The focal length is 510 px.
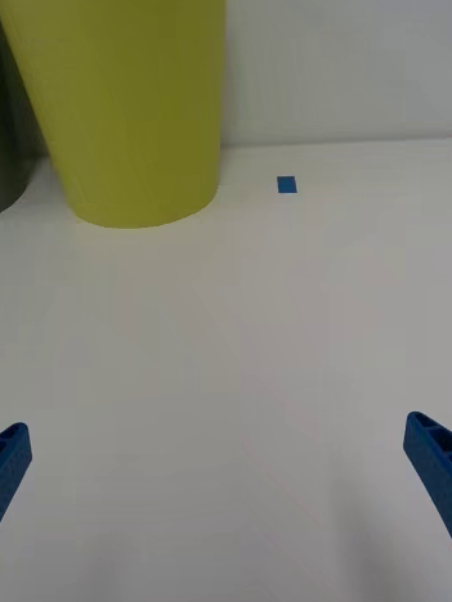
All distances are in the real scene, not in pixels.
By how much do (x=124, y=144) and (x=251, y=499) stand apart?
29.6 cm

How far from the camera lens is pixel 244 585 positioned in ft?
0.754

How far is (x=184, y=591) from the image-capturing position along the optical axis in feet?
0.751

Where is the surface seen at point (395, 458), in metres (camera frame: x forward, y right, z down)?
(0.278, 0.092, 0.086)

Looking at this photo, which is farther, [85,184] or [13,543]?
[85,184]

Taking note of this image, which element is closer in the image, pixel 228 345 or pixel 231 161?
pixel 228 345

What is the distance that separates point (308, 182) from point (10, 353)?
34.3 centimetres

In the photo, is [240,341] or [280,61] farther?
[280,61]

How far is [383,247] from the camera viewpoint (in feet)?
1.429

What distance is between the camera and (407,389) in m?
0.315

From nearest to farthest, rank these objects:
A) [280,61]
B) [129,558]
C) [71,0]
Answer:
[129,558], [71,0], [280,61]

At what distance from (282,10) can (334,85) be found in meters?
0.101

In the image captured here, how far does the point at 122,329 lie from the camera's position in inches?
14.43

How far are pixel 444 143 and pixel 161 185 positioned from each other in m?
0.362

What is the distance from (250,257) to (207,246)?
0.042m

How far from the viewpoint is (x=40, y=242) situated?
463mm

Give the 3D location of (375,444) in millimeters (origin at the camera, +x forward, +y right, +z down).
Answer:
(285, 83, 80)

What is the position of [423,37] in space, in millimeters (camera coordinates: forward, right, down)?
(540, 213, -285)

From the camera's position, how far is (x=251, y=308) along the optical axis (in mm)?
380

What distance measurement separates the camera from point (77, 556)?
24.2 centimetres

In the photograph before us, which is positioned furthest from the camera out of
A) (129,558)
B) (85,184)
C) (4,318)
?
(85,184)

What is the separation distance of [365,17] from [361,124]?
11.8 cm

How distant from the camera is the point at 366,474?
271mm
